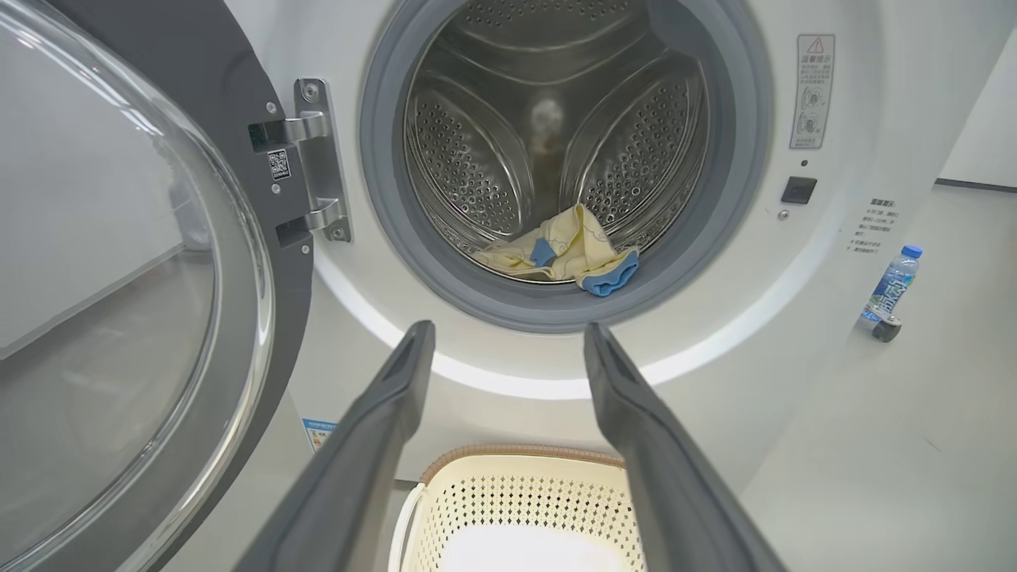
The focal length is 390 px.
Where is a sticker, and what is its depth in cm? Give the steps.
Pixel: (813, 44)
Edges: (808, 147), (817, 35)
Apparent size = √((817 − 808)² + (147 − 35)²) = 112 px
Physical size ≈ 7.6 cm
Distance from the camera = focal length × physical size / apparent size = 390 × 7.6 / 112 = 26.5 cm
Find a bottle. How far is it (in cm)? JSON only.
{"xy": [899, 276], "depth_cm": 94.2}
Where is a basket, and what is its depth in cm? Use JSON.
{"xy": [517, 507], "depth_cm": 49.3}
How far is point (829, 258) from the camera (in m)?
0.31
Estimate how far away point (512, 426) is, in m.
0.45
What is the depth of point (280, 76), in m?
0.29
